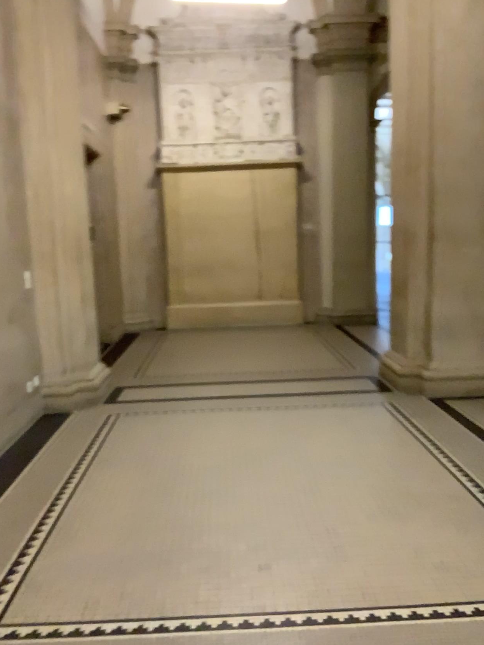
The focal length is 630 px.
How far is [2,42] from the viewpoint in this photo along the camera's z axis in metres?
4.86

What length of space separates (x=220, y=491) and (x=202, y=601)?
1092mm

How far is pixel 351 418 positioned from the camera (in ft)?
16.1

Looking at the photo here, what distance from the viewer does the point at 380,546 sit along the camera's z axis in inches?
113

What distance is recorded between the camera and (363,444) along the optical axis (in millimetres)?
4288

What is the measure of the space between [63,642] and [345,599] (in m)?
1.08

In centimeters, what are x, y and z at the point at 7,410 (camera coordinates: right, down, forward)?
(-173, 64, 460)

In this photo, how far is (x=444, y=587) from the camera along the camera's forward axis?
2.53 meters

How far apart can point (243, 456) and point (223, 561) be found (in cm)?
135

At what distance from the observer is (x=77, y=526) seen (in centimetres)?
319

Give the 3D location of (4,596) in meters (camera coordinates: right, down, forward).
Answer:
(-0.98, 1.14, 2.59)

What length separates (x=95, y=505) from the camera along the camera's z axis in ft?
11.3

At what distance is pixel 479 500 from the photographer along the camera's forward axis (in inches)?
131

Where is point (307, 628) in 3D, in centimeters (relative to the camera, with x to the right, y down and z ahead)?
(24, 112, 231)

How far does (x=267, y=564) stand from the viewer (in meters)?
2.76

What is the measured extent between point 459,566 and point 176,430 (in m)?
2.50
